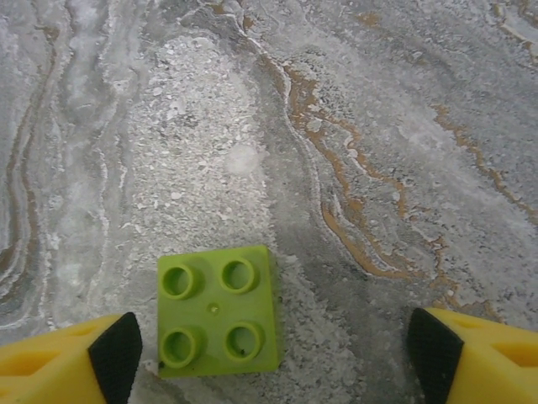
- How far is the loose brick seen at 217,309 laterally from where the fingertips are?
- 1.5 centimetres to the left
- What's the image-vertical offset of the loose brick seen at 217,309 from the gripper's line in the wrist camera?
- 1.0 centimetres up
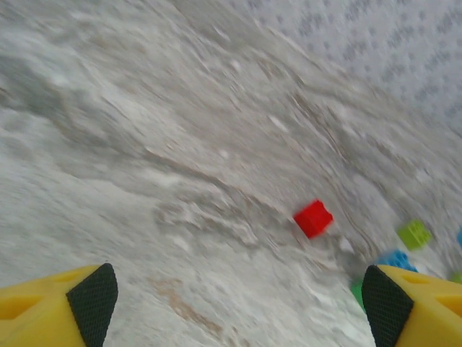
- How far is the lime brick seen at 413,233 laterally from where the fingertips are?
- 23.7 centimetres to the right
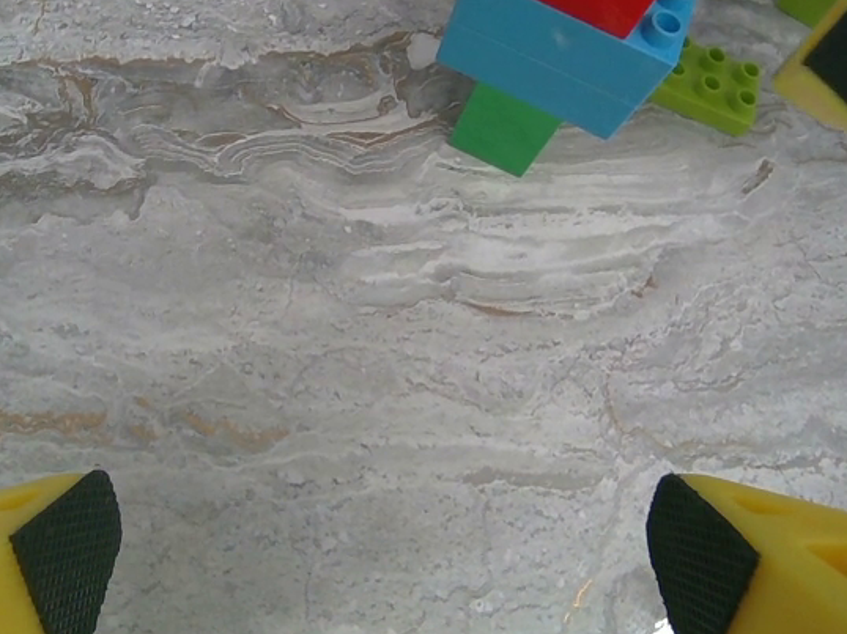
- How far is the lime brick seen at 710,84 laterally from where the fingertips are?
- 13.9 centimetres to the right
